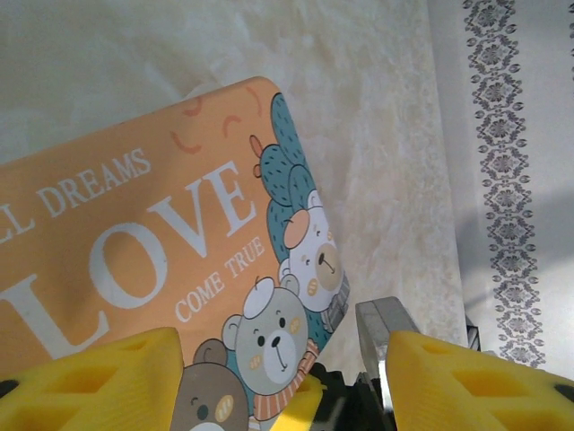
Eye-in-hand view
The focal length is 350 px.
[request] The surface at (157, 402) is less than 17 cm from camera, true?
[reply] yes
